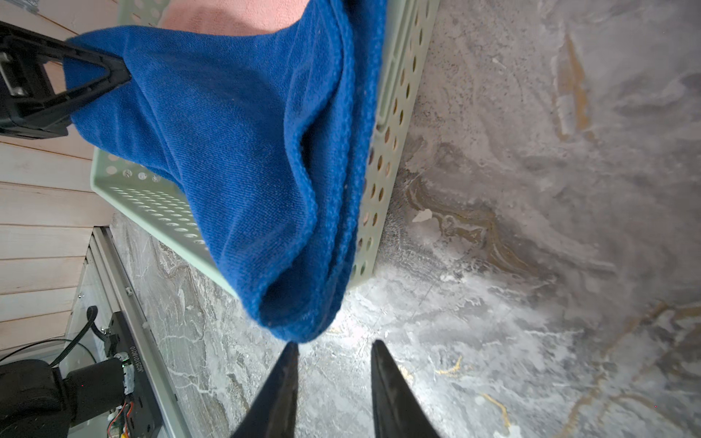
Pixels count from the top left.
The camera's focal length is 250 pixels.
Suppose the pink towel near <215, 17> and a cup placed at the exact middle of the image trade positions. Which way does the cup travel, right or left? left
If this photo were flipped top to bottom, which half would the part of the pink towel near <215, 17> appear in, right or left? left
